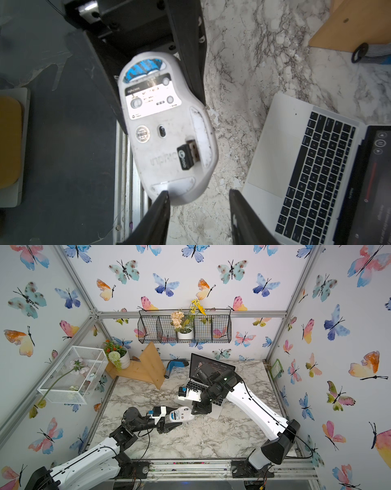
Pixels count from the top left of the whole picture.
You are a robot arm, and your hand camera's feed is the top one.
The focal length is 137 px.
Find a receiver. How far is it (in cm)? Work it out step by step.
Position in the image: (188, 155)
Edges: (178, 157), (198, 152)
Size in pixels = sqrt((198 - 178)^2 + (157 - 152)^2) = 21 px
Actual size ≈ 1.4 cm
Distance from the camera = focal length * actual size / size in pixels = 137 * 1.4 / 21 = 9.1 cm
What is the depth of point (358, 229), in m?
0.271
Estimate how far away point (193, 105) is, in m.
0.094
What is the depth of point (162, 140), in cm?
9.6
